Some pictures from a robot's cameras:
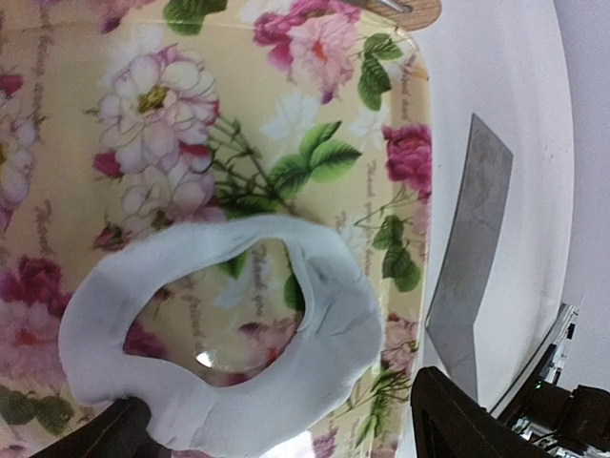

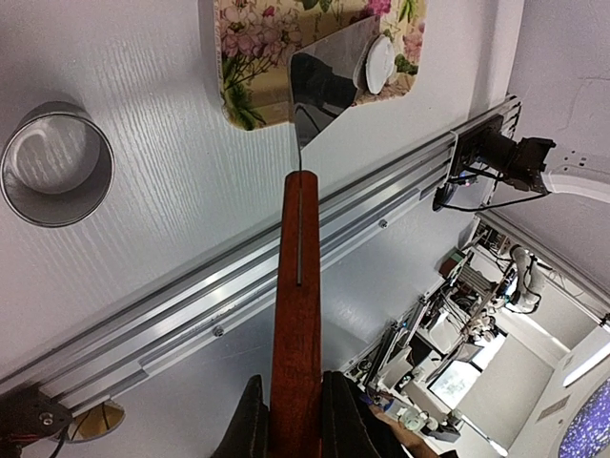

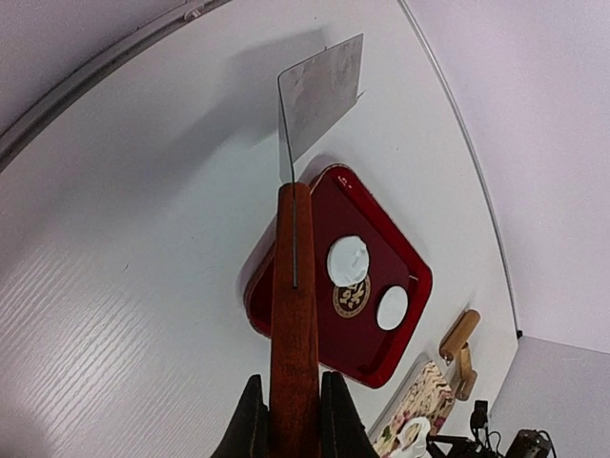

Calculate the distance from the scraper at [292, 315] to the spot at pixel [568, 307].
Approx. 920 mm.
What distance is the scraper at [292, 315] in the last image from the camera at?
Approx. 102 mm.
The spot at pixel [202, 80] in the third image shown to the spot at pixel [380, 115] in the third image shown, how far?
Approx. 211 mm.
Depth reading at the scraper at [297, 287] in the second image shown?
Approx. 102 mm.
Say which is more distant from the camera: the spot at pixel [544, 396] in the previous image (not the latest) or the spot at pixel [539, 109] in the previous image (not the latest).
The spot at pixel [544, 396] in the previous image (not the latest).
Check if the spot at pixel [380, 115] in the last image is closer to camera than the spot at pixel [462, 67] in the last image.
Yes.
